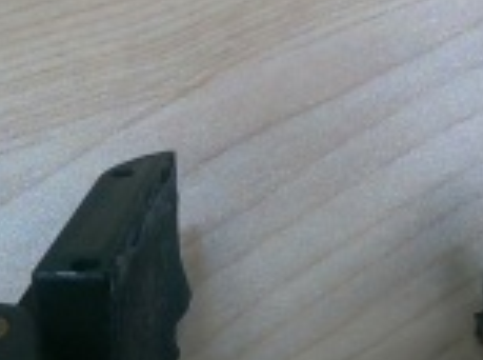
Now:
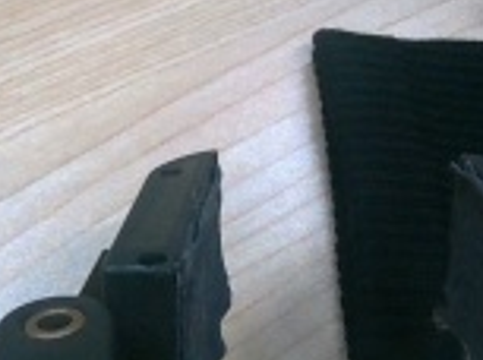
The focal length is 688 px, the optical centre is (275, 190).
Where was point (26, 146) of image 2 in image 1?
[341, 49]
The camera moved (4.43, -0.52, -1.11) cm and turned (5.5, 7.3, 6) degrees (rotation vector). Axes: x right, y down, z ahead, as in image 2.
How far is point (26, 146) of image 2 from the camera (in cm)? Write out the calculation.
Match in image 1: (341, 49)
Lens distortion: small
With the camera's turn undone = (341, 49) rotated by (-5.5, -7.3, -6) degrees = (241, 116)
Disparity in x = 241 - 26 = 215 px
Pixels from centre = 241 - 275 = -34 px
Depth = (focal length × move right - pixels from centre × move ahead) / disparity = (688 × 4.43 - (-34) × (-1.11)) / 215 = (3047.84 - 37.74) / 215 = 3010.1 / 215 = 14.0 cm
